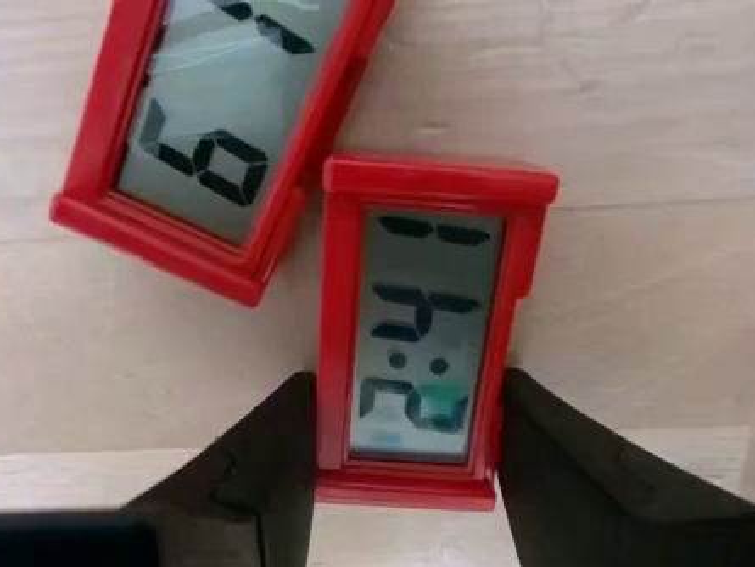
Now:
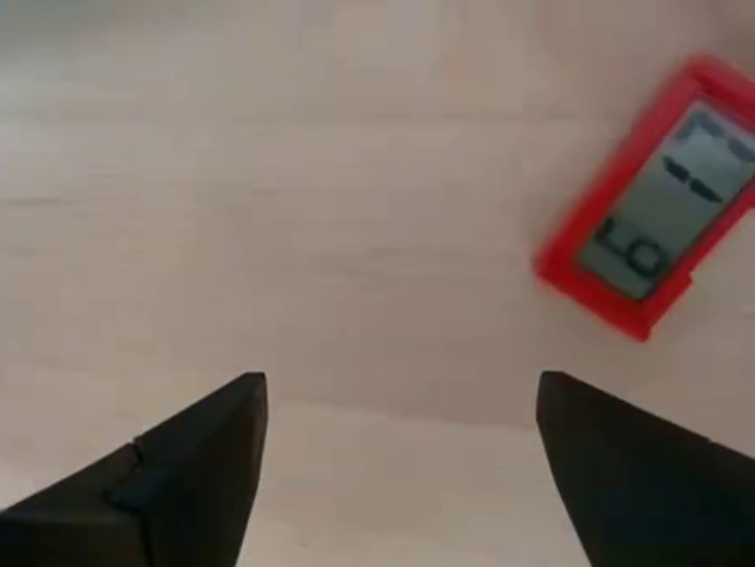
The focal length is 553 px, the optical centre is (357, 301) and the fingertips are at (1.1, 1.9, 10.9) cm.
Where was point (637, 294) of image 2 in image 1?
[233, 235]
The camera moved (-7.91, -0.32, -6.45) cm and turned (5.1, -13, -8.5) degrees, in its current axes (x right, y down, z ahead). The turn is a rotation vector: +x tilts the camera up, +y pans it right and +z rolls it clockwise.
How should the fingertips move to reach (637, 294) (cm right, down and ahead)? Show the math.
In image 1: (233, 235)
Lens distortion: small
Without the rotation = (233, 235) rotated by (-5.1, 13, 8.5) degrees = (368, 278)
Shift in x = 368 - 637 = -269 px
Pixels from centre = 368 - 357 = 11 px
Depth = (focal length · move right - pixels from centre · move ahead) / shift = (553 · (-7.91) - 11 · (-6.45)) / (-269) = (-4374.23 - (-70.95)) / (-269) = -4303.28 / (-269) = 16.0 cm
Right of the camera = (x - centre x) · depth / focal length = (637 - 357) · 16.0 / 553 = 8.1 cm
Down from the camera = (y - centre y) · depth / focal length = (294 - 301) · 16.0 / 553 = -0.2 cm
From the fingertips = (right, down, depth) - fingertips = (8.1, -0.2, 16.0) - (1.1, 1.9, 10.9) = (7.0, -2.1, 5.1) cm
Would the fingertips close on that exact spot? no
